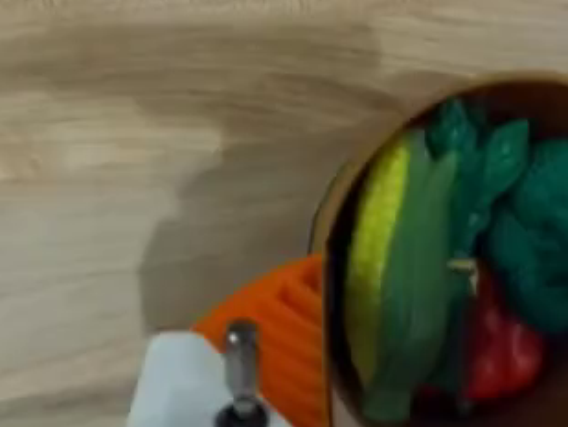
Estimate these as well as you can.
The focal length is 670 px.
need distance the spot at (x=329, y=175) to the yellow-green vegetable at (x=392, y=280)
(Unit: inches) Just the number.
4.2
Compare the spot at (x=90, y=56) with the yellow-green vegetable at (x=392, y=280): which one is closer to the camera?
yellow-green vegetable at (x=392, y=280)
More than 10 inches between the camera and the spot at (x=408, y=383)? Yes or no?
no
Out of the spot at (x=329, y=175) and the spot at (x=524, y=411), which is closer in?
spot at (x=524, y=411)
